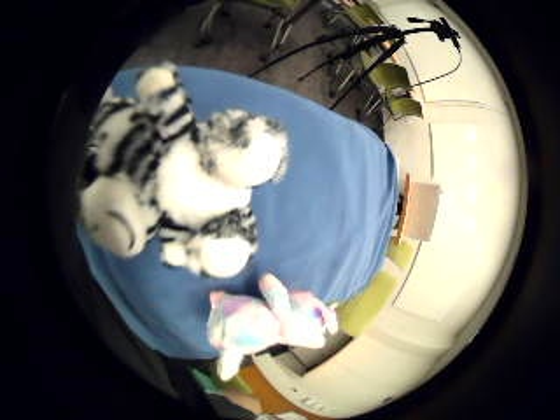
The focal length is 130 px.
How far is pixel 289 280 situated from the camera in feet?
0.54

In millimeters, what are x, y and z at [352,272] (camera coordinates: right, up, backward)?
(164, -169, -272)

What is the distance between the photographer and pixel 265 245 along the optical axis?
0.13m

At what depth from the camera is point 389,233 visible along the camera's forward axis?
392 millimetres

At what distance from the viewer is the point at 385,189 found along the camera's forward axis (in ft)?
1.04

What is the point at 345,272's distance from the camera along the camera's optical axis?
0.25 m

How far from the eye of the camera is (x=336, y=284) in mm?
242

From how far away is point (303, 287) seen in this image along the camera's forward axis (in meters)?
0.18

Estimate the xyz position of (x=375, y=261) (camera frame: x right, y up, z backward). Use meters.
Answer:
(0.310, -0.203, -0.368)

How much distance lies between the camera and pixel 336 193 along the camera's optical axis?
0.600 feet

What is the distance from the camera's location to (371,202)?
263 mm
